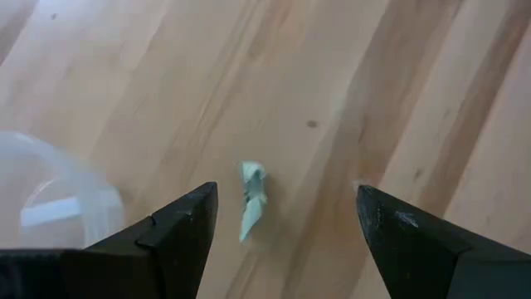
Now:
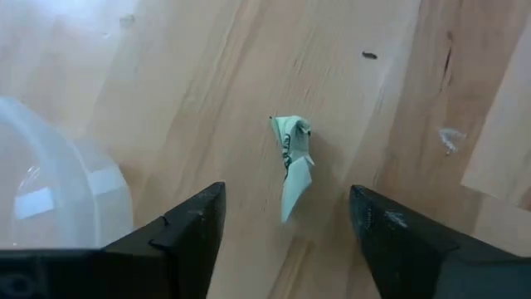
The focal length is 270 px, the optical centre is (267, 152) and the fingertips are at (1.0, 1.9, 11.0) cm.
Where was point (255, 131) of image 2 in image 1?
[225, 173]
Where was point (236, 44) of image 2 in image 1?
[217, 103]
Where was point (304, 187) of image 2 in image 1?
[256, 218]
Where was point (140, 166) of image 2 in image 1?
[134, 190]
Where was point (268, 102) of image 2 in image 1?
[237, 152]
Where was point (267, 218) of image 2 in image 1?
[228, 238]
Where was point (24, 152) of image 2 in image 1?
[35, 170]
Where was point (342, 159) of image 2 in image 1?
[286, 199]
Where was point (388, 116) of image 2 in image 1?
[320, 169]
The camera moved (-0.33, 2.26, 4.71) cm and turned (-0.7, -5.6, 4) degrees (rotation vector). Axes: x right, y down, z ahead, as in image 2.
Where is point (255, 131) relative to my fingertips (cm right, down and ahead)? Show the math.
Match in image 1: (225, 173)
Lens distortion: small
Without the rotation = (225, 173) rotated by (0.7, 5.6, -4) degrees = (253, 171)
Disparity in y = 171 − 131 = 40 px
Pixels from centre = 171 − 152 = 19 px
Depth = (focal length × move down − pixels from centre × move ahead) ÷ disparity = (270 × 2.26 − 19 × 4.71) ÷ 40 = (610.2 − 89.49) ÷ 40 = 520.71 ÷ 40 = 13.0 cm
Right of the camera = (x − centre x) × depth ÷ focal length = (255 − 267) × 13.0 ÷ 270 = -0.6 cm
Down from the camera = (y − centre y) × depth ÷ focal length = (131 − 152) × 13.0 ÷ 270 = -1.0 cm
From the fingertips = (right, down, depth) − fingertips = (-0.6, -1.0, 13.0) − (1.0, 1.9, 11.0) = (-1.6, -2.9, 2.0) cm
Is that point where the fingertips would close? no
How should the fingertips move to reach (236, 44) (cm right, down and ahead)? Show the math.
Match in image 1: (217, 103)
Lens distortion: small
Without the rotation = (217, 103) rotated by (0.7, 5.6, -4) degrees = (240, 103)
Disparity in y = 103 − 44 = 59 px
Pixels from centre = 103 − 152 = -49 px
Depth = (focal length × move down − pixels from centre × move ahead) ÷ disparity = (270 × 2.26 − (-49) × 4.71) ÷ 59 = (610.2 − (-230.79)) ÷ 59 = 840.99 ÷ 59 = 14.3 cm
Right of the camera = (x − centre x) × depth ÷ focal length = (236 − 267) × 14.3 ÷ 270 = -1.6 cm
Down from the camera = (y − centre y) × depth ÷ focal length = (44 − 152) × 14.3 ÷ 270 = -5.7 cm
From the fingertips = (right, down, depth) − fingertips = (-1.6, -5.7, 14.3) − (1.0, 1.9, 11.0) = (-2.6, -7.6, 3.3) cm
Is that point where the fingertips would close? no
